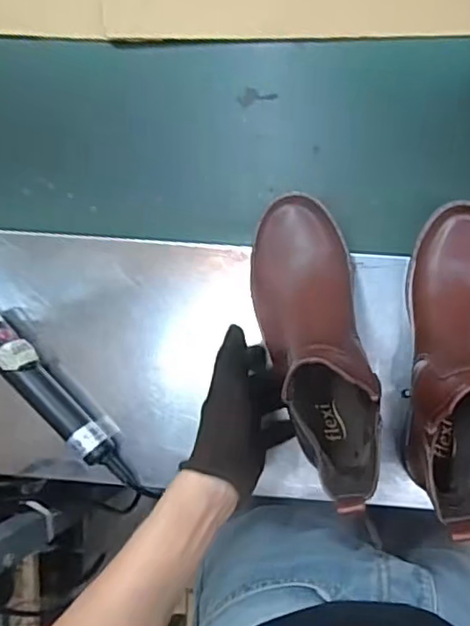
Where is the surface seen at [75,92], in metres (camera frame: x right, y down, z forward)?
(-0.168, -0.236, 0.735)

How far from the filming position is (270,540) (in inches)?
18.93

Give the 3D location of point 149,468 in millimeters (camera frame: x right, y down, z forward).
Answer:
(-79, 155, 571)

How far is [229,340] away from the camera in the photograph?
1.470 ft

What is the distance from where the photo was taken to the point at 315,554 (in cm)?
43.9

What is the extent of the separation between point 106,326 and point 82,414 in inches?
3.43

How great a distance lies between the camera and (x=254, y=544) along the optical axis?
485 millimetres

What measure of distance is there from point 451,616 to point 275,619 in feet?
0.399

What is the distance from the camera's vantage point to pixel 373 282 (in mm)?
519

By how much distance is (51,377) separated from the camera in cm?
56.7

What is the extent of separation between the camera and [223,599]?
0.429 m

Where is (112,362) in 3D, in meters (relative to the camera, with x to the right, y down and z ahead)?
(-0.113, 0.053, 0.589)

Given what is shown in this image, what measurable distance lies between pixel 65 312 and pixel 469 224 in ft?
1.248

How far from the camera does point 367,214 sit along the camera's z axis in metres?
0.735

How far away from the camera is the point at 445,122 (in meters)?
0.652

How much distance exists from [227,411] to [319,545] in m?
0.139

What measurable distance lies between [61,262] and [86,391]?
12.2cm
